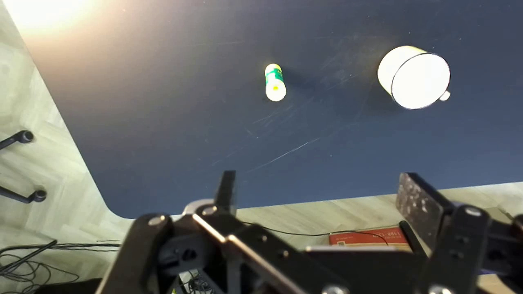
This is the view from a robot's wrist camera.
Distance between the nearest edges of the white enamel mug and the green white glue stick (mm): 176
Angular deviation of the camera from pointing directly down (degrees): 30
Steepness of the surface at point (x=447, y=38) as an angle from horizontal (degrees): 0
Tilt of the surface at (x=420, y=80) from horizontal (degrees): 3
